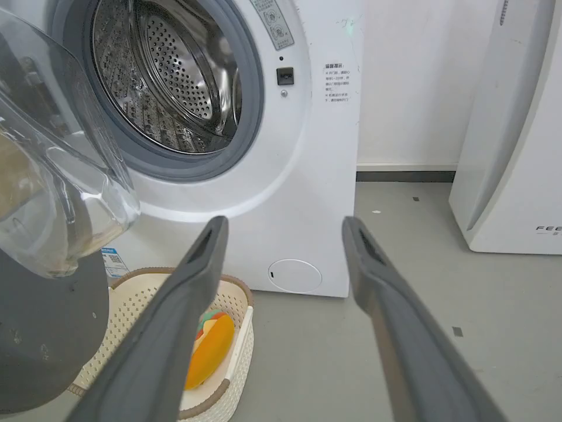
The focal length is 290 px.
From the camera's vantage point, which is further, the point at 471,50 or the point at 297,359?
the point at 471,50

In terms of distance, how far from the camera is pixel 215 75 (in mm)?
761

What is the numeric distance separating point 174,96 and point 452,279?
0.856 m

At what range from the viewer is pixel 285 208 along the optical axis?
49.6cm

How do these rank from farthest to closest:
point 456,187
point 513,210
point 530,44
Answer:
point 456,187, point 513,210, point 530,44

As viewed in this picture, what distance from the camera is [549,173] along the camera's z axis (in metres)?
0.536

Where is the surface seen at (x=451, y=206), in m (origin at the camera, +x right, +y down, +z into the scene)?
(0.482, -0.013, 0.816)

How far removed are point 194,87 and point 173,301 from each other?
827 millimetres

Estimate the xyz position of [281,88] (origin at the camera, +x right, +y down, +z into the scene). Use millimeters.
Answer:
(1, -167, 392)

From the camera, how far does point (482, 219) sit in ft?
2.136

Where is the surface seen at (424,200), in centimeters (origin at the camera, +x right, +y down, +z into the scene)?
(45.0, -3.5, 91.3)

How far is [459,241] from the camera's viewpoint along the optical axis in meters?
0.760

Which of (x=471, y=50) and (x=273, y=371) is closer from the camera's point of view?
(x=273, y=371)

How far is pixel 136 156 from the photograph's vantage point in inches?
20.27

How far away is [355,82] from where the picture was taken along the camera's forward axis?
0.354m

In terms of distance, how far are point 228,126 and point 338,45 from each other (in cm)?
56.2

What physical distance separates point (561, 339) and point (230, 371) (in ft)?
2.031

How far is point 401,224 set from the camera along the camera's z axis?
83.7 cm

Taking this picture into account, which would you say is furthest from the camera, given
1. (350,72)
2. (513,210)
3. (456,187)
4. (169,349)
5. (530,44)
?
(456,187)

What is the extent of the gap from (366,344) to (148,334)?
593 mm

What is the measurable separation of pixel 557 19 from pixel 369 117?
49.4 centimetres

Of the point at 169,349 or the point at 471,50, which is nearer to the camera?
the point at 169,349

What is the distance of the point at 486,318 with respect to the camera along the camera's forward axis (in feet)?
1.929
